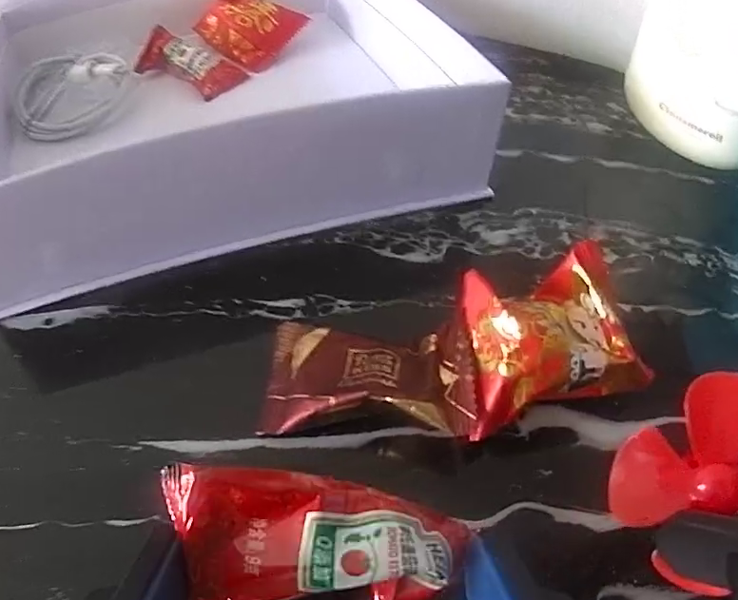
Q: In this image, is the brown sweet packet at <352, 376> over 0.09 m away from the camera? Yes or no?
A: Yes
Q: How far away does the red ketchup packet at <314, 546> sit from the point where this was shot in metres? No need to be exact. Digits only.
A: 0.10
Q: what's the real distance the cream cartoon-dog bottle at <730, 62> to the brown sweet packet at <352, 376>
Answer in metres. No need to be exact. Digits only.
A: 0.23
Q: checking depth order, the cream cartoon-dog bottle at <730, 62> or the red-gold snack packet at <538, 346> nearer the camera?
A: red-gold snack packet
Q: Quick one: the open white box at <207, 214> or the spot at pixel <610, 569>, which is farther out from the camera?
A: open white box at <207, 214>
